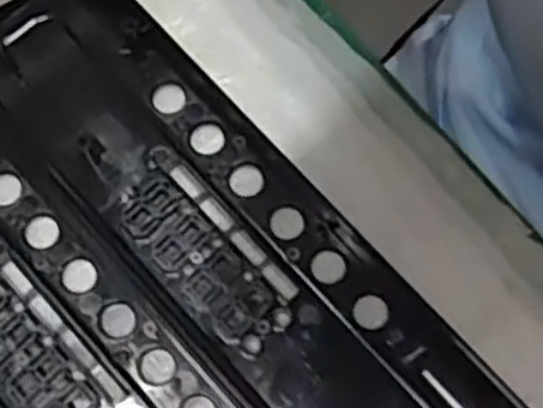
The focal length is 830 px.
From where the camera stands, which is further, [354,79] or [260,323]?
[354,79]

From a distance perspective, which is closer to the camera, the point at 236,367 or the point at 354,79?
the point at 236,367

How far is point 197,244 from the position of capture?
0.297 meters

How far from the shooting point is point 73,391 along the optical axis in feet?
0.928

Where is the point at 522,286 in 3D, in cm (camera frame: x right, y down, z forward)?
(9.0, 3.0, 29.7)

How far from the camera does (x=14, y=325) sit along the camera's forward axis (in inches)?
11.38

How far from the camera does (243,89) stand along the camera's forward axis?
0.316m

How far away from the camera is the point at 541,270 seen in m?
0.301

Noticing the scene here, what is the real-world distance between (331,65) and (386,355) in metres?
0.112

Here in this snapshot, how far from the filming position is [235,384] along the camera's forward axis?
0.279 metres

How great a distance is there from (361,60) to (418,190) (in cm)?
5.5

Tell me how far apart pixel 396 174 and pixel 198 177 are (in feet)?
0.241

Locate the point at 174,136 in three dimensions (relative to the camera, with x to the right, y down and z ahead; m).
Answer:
(-0.036, -0.025, 0.309)

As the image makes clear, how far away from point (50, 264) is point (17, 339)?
0.029 m

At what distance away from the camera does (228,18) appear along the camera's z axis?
12.94 inches

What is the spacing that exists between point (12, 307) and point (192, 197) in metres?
0.075

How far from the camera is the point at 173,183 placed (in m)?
0.304

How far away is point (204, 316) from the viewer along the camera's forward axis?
0.289 meters

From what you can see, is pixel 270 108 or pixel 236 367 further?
pixel 270 108

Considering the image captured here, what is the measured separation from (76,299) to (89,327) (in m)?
0.011

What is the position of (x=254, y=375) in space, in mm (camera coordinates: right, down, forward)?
(-6, 59, 283)
